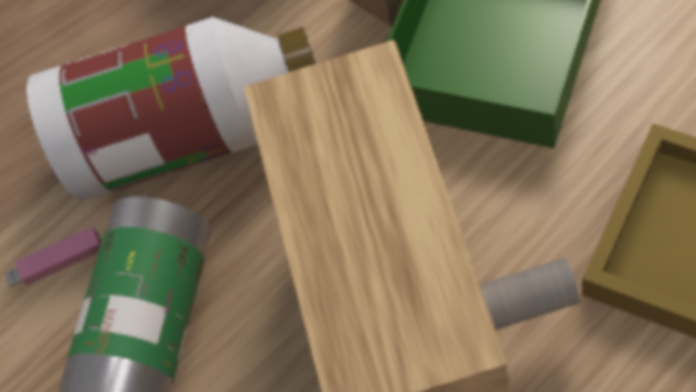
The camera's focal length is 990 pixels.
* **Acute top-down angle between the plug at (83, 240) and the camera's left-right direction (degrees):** 23
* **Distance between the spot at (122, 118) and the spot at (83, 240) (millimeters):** 69
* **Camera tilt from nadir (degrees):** 32
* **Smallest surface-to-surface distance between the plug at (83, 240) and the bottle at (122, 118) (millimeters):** 13
